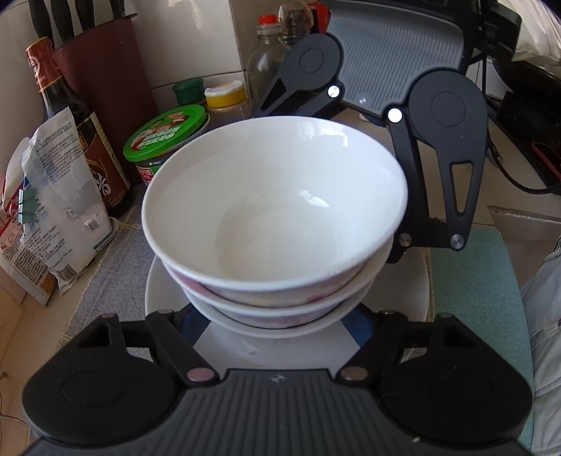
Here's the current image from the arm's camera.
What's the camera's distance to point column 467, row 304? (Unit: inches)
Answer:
Maybe 6.1 inches.
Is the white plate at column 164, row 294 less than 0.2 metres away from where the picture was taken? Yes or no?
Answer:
yes
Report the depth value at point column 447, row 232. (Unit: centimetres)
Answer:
That's 10.2 centimetres.
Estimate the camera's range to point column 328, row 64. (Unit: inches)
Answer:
4.8 inches.
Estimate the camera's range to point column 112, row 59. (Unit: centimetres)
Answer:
I'd say 21.4 centimetres.
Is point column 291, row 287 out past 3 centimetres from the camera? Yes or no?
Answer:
yes
